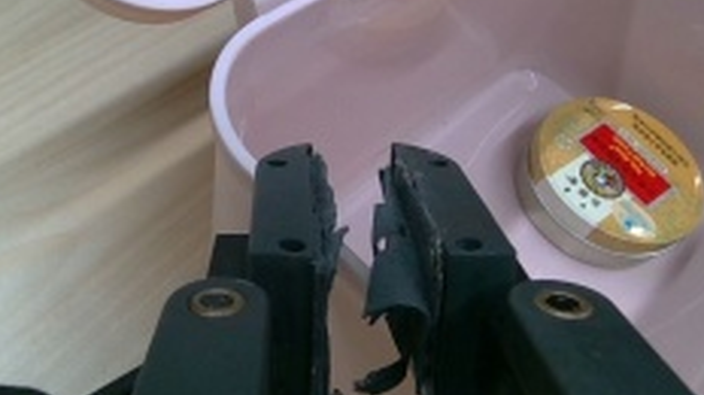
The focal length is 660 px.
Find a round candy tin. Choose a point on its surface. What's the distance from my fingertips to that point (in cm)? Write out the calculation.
Where the fingertips would meet: at (353, 214), depth ≈ 11.4 cm
Round candy tin: at (611, 180), depth ≈ 25.6 cm
Ahead = object depth − fingertip depth = 25.6 − 11.4 = 14.2 cm
Right of the fingertips ≈ 11.3 cm
Down from the fingertips ≈ -0.3 cm
Straight-line distance = √(ahead² + right² + down²) = √(14.2² + 11.3² + (-0.3)²) = 18.1 cm
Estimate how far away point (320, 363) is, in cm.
8.0
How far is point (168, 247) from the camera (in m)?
0.242
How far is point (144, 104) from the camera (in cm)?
27.6
